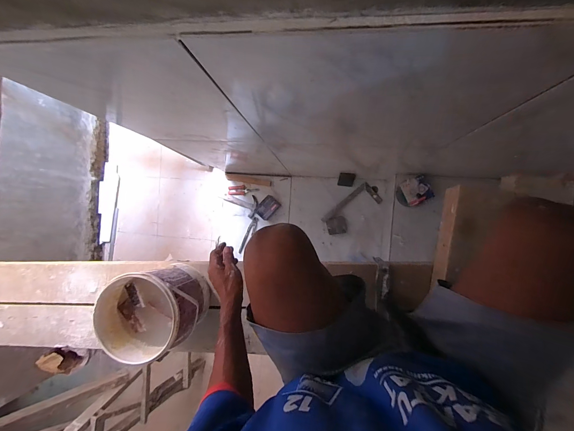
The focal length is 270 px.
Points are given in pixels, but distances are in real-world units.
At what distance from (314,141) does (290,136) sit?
13.2 cm

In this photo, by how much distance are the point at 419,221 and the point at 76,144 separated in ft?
8.597

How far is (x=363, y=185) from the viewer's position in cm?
145.3

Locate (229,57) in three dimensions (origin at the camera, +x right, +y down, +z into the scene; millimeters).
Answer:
(-263, -727, 1249)

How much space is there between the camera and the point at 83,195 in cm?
235.2

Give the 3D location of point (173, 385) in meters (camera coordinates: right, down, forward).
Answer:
(-0.849, 1.268, 1.982)

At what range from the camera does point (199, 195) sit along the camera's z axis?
235.1 cm

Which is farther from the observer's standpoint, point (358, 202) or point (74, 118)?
point (74, 118)

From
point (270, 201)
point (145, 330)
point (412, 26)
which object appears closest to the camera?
point (412, 26)

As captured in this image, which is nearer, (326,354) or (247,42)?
(326,354)

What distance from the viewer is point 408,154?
1.167 meters

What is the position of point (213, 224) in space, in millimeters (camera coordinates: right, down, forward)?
(-638, 82, 2345)

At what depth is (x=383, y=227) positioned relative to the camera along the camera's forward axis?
1456 millimetres

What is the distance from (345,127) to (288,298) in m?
1.200

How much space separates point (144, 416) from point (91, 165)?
6.671 ft

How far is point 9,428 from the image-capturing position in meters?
1.301

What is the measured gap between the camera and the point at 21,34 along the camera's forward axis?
369 mm

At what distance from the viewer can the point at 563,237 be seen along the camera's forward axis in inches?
14.00

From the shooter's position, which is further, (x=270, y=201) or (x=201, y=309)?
(x=270, y=201)

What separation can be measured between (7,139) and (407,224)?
7.980 feet

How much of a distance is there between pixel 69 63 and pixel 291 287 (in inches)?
24.40

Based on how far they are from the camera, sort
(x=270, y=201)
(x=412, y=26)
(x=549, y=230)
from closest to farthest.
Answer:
(x=412, y=26) → (x=549, y=230) → (x=270, y=201)

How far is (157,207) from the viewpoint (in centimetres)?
243.5
